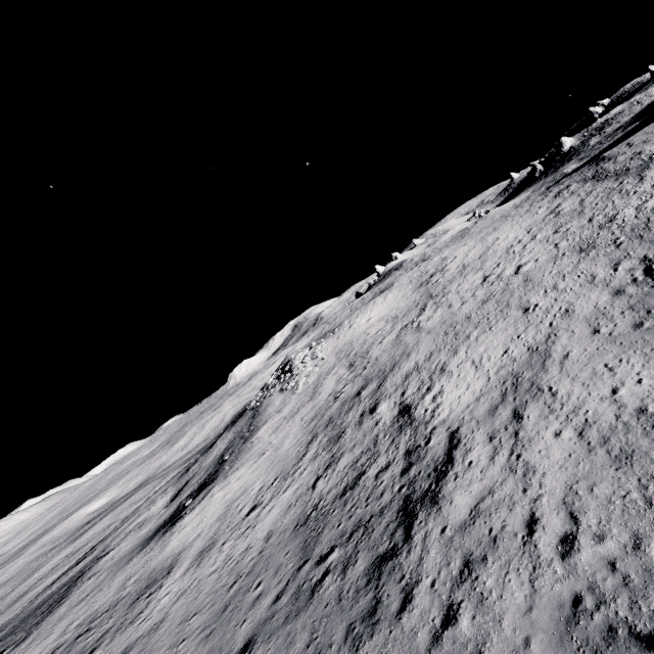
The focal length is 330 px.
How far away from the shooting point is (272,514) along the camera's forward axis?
1898 centimetres

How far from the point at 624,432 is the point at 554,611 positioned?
5.63 metres

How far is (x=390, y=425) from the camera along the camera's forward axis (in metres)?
19.1

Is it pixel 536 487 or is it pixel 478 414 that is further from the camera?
pixel 478 414

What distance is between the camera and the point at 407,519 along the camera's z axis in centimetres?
1209

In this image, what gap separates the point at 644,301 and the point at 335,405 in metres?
20.0

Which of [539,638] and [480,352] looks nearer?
[539,638]

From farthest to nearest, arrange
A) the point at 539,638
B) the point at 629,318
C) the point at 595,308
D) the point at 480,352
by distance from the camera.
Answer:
1. the point at 480,352
2. the point at 595,308
3. the point at 629,318
4. the point at 539,638

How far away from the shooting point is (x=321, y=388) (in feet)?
108

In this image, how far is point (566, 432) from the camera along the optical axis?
36.0ft

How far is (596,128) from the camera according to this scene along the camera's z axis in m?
67.9

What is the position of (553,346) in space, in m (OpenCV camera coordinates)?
(10.75, 0.95, 15.53)

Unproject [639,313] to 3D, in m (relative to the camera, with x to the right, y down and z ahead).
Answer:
(13.10, -0.58, 13.72)

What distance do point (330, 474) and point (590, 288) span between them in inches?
687

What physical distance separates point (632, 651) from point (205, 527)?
23729 millimetres

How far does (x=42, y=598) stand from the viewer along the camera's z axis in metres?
39.7

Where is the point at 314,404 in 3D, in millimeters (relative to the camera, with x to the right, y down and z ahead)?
(-1205, 7277, 30844)

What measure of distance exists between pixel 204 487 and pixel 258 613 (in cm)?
2203

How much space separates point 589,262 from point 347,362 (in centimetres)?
2116

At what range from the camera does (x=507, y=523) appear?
9.48 m

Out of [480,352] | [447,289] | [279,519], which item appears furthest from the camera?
[447,289]

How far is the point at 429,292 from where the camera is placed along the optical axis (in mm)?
35719

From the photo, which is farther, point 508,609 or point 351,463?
point 351,463
